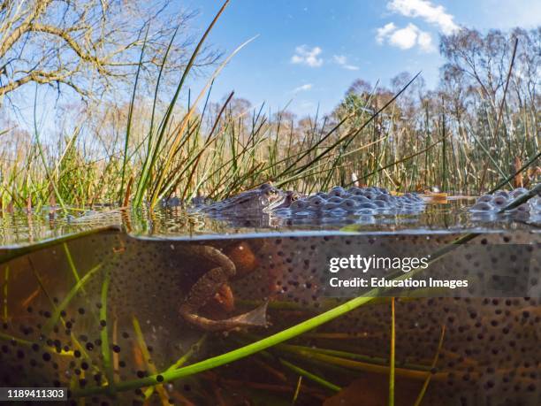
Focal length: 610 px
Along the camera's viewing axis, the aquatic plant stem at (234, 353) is 45.1 centimeters out.
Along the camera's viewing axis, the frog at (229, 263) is 48.1 centimeters out.
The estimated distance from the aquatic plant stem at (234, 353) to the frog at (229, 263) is 7.1 centimeters.
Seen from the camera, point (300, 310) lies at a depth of 48.2 centimeters.
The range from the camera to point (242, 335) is 47.8 centimeters.
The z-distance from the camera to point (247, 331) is 47.9 centimeters.
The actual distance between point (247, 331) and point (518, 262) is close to 22.6 centimeters.
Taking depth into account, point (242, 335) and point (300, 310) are 4.9 centimeters apart.
